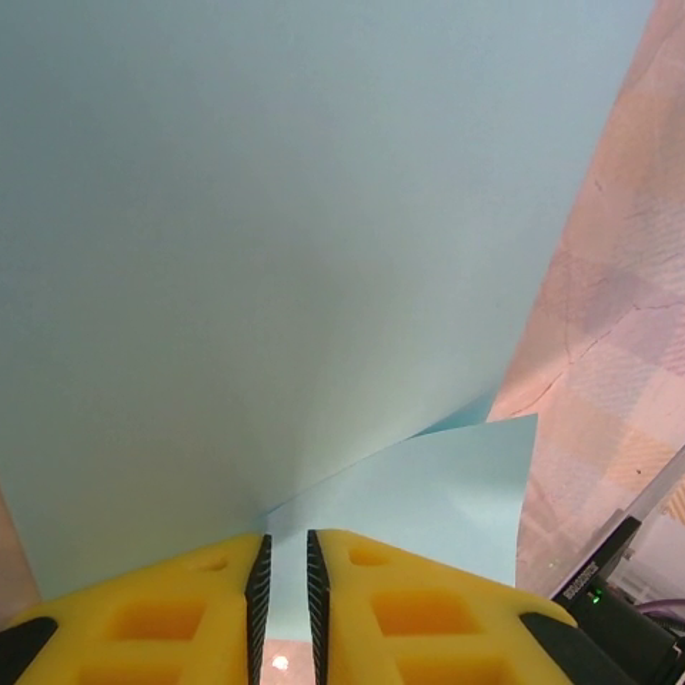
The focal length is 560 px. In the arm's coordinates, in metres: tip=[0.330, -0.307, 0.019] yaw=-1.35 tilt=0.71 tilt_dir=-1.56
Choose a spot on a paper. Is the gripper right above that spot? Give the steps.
Paper: at (231, 241)
Spot straight below the gripper: (272, 545)
Offset right in the picture ≈ -0.006 m
Offset up in the picture ≈ 0.057 m
Picture right, in the arm's axes = (cos(yaw), sin(yaw)) = (cos(-1.35), sin(-1.35)) = (0.219, -0.976)
Picture up, in the arm's axes = (-sin(yaw), cos(yaw)) = (0.976, 0.219)
Move = offset right * picture right + offset up * picture up = -0.006 * (0.219, -0.976) + 0.057 * (0.976, 0.219) = (0.054, 0.018) m
Goal = tip + move = (0.330, -0.307) + (0.054, 0.018) = (0.384, -0.289) m
Distance to move = sqrt(0.054^2 + 0.018^2) = 0.057 m
Lined up (within 0.02 m)? 0.057 >= 0.02, so no
